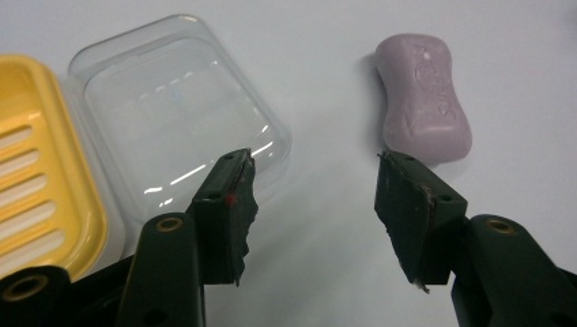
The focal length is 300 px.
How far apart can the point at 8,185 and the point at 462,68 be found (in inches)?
11.81

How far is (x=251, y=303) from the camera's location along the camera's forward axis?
0.482 ft

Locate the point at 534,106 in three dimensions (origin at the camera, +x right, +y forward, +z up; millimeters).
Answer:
(178, 213, 41)

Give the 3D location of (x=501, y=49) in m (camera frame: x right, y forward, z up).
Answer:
(0.171, 0.236, 0.092)

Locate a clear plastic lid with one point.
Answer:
(173, 116)

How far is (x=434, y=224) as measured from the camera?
0.072 metres

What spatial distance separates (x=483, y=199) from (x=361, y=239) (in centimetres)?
8.3

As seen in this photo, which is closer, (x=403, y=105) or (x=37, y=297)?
(x=37, y=297)

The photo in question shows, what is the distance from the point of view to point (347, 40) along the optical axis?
0.228 metres

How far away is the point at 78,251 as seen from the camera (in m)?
0.118

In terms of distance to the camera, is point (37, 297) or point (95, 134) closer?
point (37, 297)

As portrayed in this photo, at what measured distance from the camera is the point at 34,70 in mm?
152

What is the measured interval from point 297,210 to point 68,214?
0.393 feet

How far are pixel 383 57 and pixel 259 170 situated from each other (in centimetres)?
10.9

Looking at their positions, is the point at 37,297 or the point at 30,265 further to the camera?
the point at 30,265

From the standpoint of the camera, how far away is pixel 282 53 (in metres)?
0.217

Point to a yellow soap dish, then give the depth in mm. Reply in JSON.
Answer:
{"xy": [37, 184], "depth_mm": 156}

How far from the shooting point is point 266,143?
185 millimetres

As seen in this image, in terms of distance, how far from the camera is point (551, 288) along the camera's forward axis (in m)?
0.052
